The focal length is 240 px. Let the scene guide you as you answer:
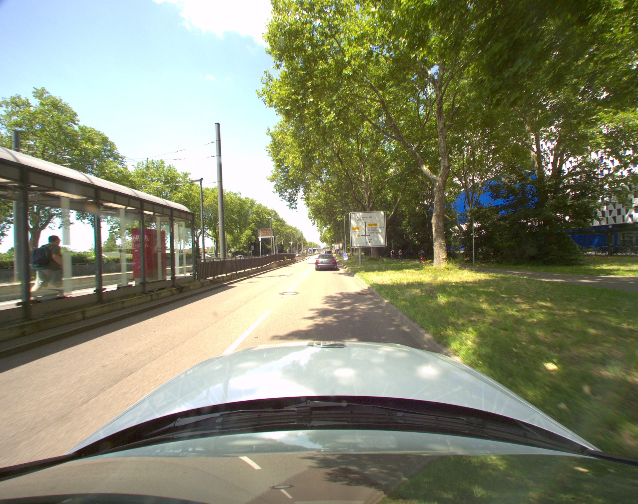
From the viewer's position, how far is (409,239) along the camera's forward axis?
4256 cm

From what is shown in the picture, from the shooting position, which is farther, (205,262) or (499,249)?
(499,249)

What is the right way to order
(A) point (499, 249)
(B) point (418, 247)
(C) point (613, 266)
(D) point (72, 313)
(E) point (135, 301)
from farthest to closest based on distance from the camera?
(B) point (418, 247) > (A) point (499, 249) > (C) point (613, 266) > (E) point (135, 301) > (D) point (72, 313)

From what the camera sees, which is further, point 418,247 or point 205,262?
point 418,247

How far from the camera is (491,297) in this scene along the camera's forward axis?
5.80 m

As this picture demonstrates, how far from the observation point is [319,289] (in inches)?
395

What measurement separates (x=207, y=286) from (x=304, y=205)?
1470 inches

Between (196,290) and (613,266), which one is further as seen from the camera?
(613,266)

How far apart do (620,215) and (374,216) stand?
88.6ft

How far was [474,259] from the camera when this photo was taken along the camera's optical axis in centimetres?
2722

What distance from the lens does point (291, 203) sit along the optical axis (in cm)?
3032

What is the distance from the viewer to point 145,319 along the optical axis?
5.73 metres

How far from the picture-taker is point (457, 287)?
7.60m

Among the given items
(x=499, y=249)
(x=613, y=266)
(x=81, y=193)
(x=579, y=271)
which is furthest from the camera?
(x=499, y=249)

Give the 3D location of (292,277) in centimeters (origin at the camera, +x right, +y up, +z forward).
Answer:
(-193, -170, 1504)

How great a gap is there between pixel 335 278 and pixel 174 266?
8416mm

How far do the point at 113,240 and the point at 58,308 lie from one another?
133ft

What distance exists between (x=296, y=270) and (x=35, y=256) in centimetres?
1601

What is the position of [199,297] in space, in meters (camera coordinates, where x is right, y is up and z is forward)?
(-4.37, -1.64, 8.42)

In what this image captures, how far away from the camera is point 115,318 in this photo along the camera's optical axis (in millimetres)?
5499

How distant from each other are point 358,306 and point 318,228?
67409mm

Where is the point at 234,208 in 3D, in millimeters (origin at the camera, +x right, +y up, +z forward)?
(-23171, 10752, 62316)

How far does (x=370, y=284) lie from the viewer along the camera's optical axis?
10106 mm
